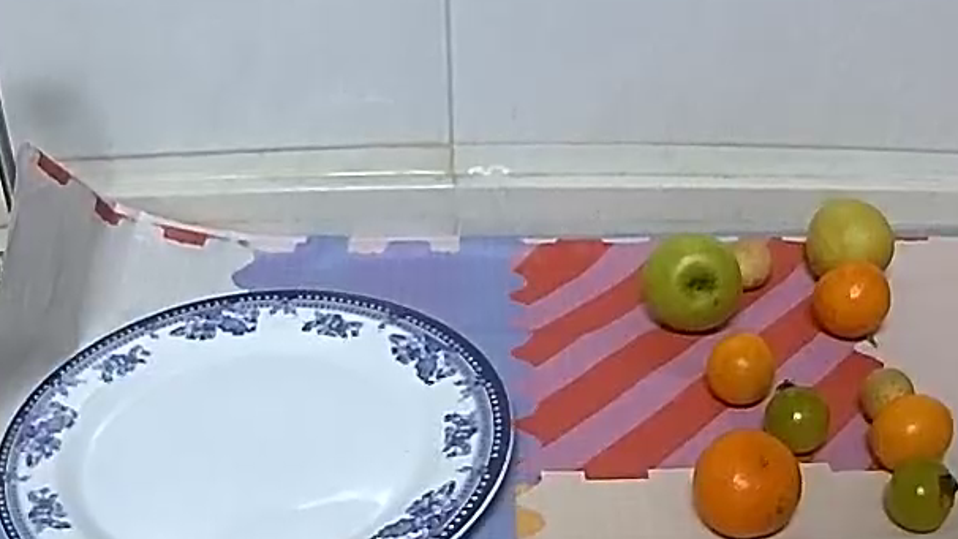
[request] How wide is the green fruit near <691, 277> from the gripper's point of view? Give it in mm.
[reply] About 48 millimetres across.
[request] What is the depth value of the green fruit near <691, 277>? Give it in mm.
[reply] Close to 458 millimetres.
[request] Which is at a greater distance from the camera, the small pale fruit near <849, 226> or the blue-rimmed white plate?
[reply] The more distant is the small pale fruit.
